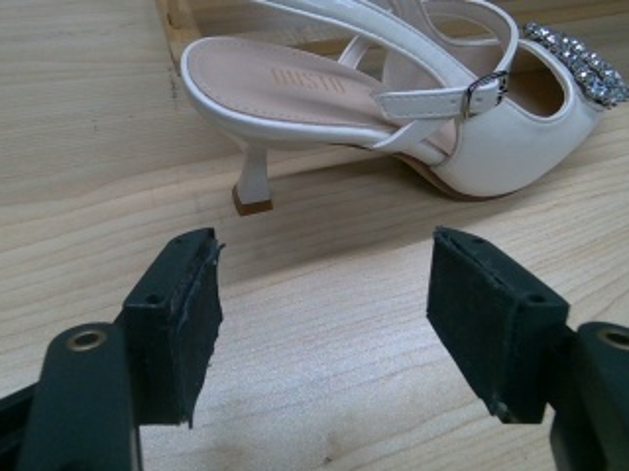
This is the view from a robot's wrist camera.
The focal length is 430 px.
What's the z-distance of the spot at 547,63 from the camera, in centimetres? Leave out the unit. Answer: 20.4
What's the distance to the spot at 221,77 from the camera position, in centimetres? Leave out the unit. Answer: 13.5
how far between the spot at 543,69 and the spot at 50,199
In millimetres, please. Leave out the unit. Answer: 252
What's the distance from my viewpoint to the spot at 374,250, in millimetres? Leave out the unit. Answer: 187
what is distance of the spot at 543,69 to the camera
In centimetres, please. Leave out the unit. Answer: 23.1
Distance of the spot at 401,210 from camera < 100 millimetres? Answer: no
